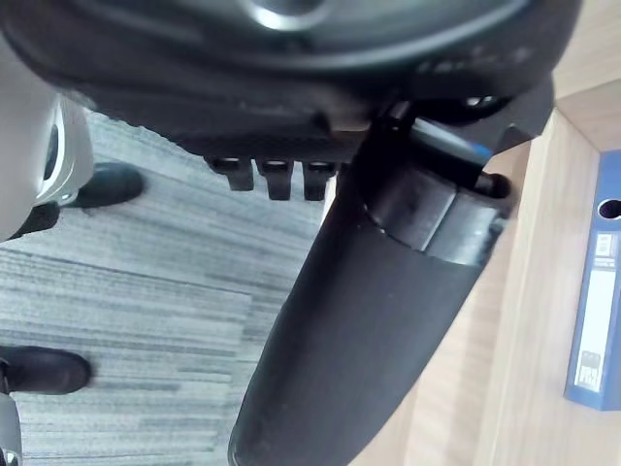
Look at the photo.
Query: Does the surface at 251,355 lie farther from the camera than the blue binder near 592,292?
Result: Yes
